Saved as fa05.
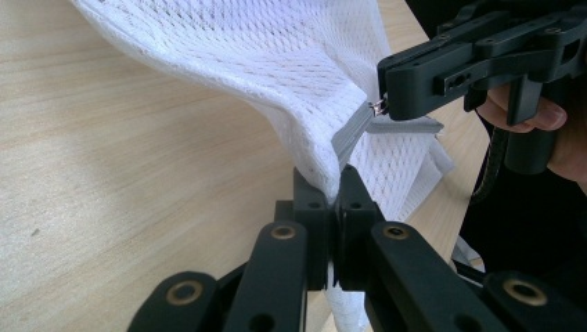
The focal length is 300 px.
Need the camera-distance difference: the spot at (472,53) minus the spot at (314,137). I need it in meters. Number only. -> 0.030
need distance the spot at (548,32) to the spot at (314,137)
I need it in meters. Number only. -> 0.103
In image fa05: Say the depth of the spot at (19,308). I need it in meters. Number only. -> 0.084
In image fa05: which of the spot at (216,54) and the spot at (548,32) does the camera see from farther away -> spot at (216,54)
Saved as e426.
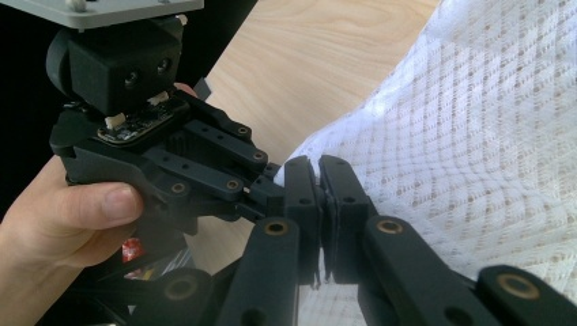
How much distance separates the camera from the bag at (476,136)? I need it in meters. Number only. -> 0.142
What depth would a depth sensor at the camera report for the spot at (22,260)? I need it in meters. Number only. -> 0.147
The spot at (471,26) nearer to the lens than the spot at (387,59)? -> Yes.
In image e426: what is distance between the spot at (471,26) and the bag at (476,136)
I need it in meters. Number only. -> 0.054
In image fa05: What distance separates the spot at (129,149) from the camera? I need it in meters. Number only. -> 0.119
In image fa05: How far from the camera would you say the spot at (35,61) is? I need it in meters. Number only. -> 0.110
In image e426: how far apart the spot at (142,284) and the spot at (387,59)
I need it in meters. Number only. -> 1.483
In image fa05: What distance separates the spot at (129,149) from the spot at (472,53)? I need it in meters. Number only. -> 0.146
